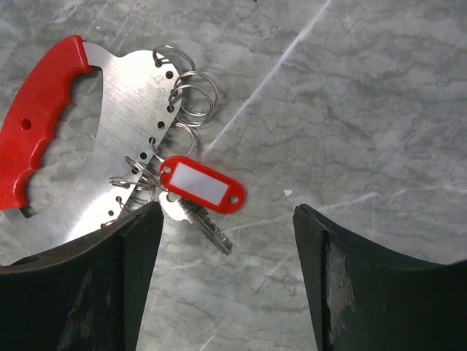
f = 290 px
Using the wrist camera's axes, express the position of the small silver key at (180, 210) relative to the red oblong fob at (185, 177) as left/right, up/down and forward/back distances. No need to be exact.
left by 5mm, down by 19mm, forward by 11mm
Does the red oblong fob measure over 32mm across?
no
